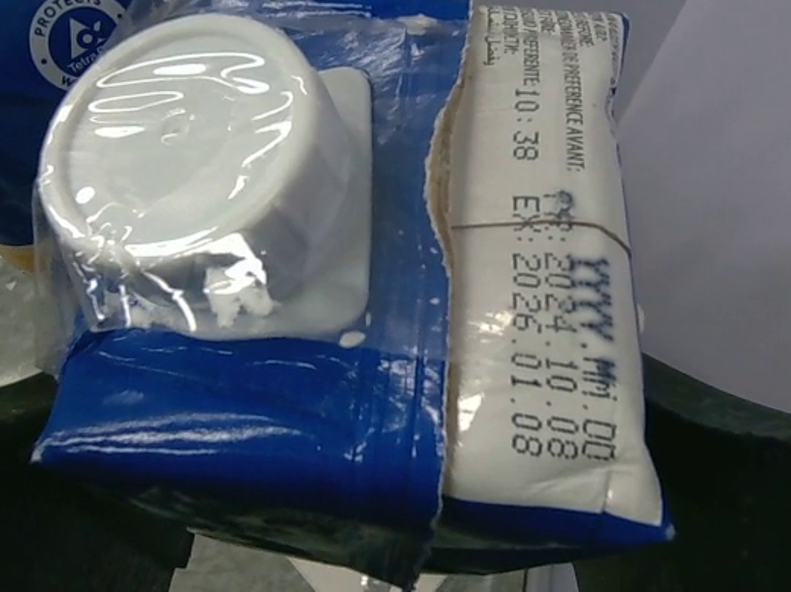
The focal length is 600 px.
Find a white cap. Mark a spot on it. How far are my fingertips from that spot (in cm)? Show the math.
Where the fingertips would meet: pixel (378, 298), depth ≈ 14.9 cm
White cap: pixel (198, 155), depth ≈ 6.1 cm
Ahead = object depth − fingertip depth = 6.1 − 14.9 = -8.8 cm
Right of the fingertips ≈ -1.5 cm
Down from the fingertips ≈ -2.6 cm
Total distance = √(ahead² + right² + down²) = √((-8.8)² + (-1.5)² + (-2.6)²) = 9.3 cm
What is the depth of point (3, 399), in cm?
7.7
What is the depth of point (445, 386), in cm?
6.1
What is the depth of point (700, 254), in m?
0.396
